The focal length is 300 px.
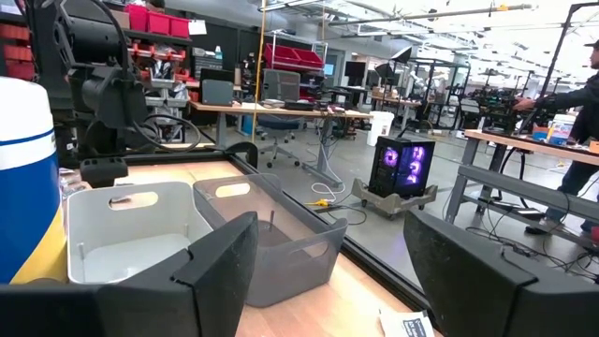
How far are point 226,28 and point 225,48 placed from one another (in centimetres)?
23.3

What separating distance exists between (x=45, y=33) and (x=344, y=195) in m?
2.325

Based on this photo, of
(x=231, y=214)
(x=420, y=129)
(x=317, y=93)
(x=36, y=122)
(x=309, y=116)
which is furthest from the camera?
(x=420, y=129)

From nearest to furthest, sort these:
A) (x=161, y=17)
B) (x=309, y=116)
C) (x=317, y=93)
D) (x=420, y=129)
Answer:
(x=161, y=17)
(x=309, y=116)
(x=317, y=93)
(x=420, y=129)

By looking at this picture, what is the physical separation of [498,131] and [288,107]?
1554 mm

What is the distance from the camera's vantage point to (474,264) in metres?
0.069

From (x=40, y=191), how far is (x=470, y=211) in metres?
2.857

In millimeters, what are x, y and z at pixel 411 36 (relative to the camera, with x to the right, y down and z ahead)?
(1776, -2125, 4824)

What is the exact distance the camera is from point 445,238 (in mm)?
81

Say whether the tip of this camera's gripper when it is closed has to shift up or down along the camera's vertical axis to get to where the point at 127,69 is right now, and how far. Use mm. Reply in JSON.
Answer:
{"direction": "up", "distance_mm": 150}

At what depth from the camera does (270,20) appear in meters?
4.560

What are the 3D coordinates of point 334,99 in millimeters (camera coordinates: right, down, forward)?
(395, -811, 3514)

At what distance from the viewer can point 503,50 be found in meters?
4.351

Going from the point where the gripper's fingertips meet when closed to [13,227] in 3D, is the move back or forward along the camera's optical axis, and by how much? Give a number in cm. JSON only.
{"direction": "forward", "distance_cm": 9.5}

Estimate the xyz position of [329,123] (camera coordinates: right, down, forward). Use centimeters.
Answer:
(28.3, -44.8, 292.2)

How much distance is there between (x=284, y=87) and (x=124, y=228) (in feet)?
8.699

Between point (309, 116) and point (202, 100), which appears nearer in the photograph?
point (202, 100)

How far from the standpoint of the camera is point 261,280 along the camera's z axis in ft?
1.050

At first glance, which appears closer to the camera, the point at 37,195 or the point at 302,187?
the point at 37,195

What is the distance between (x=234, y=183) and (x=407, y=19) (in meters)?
4.997

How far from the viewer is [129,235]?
1.339ft

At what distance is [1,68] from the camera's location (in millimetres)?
1367

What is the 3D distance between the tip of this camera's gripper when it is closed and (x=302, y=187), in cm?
261.3

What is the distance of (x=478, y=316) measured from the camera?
68 mm

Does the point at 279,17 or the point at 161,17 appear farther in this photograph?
the point at 279,17

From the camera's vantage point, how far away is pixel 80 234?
0.366 m

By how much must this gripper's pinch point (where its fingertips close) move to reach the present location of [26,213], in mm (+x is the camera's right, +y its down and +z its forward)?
(-201, 12, 100)
